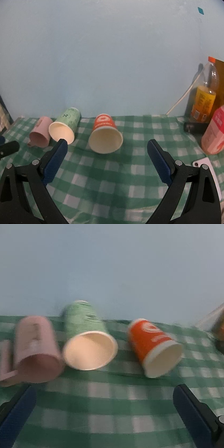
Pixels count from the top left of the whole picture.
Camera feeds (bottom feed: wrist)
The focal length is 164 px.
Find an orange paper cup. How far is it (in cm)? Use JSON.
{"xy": [154, 348], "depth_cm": 27.5}
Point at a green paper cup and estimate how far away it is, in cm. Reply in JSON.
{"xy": [87, 341], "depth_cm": 31.4}
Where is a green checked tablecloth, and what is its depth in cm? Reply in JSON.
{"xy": [105, 423], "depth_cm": 22.3}
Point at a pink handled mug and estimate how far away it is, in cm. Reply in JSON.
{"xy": [37, 349], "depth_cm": 20.8}
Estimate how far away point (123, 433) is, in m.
0.217
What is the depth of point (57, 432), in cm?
19.6
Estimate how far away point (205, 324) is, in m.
0.484
